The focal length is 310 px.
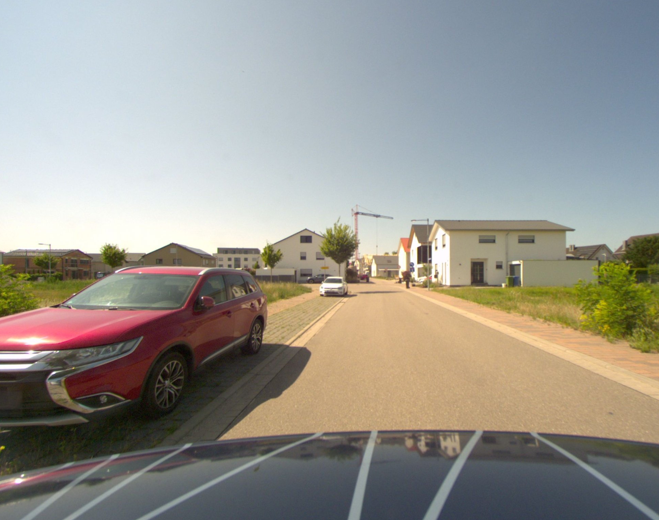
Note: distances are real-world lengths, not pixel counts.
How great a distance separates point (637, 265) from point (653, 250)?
15.6ft

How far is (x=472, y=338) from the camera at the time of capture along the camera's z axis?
24.0ft

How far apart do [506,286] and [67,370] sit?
28.2m

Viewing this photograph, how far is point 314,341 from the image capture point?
8.11 metres

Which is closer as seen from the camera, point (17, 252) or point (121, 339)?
point (121, 339)

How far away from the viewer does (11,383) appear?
2.75m

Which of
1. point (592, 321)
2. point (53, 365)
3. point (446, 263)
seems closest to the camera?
point (53, 365)

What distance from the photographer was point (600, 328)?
20.2 feet

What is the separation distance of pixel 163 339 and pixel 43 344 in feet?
3.02

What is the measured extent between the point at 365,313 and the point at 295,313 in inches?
120

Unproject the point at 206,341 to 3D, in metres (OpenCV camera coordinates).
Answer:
(-1.58, 1.09, 4.36)

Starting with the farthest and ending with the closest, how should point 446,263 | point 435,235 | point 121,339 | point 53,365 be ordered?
point 435,235 → point 446,263 → point 121,339 → point 53,365

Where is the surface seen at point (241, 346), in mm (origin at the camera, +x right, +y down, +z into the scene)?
(-1473, 1519, 5651)

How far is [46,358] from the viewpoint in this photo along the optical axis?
9.67ft

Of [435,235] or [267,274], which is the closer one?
[435,235]

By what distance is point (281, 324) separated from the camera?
10.7 m

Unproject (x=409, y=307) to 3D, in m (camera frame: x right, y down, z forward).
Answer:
(4.03, 2.34, 14.71)

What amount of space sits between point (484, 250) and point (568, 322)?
2315cm

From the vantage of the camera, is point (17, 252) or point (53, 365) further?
point (17, 252)

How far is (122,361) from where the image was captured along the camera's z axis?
319 centimetres

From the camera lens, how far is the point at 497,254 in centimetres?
2884

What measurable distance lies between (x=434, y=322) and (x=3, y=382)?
9635 millimetres

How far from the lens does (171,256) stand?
3296 inches
